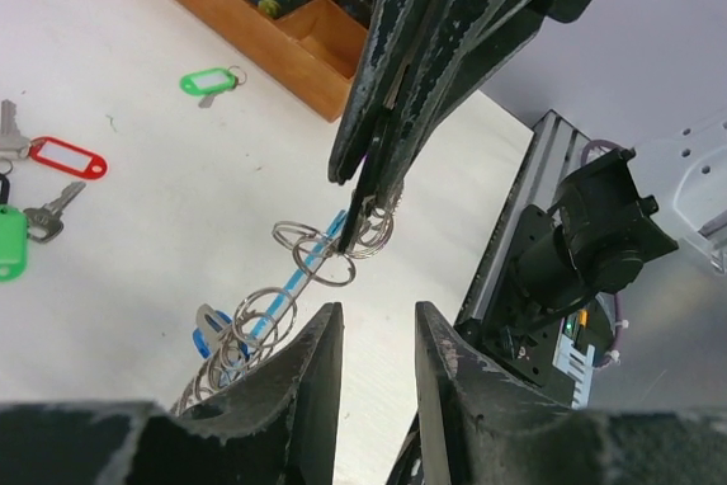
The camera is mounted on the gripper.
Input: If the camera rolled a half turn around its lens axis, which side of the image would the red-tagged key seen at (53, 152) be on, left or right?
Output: right
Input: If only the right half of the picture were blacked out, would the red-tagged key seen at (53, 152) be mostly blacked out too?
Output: no
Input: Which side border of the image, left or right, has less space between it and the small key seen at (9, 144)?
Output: left
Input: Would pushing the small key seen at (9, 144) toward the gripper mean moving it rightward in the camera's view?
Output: yes
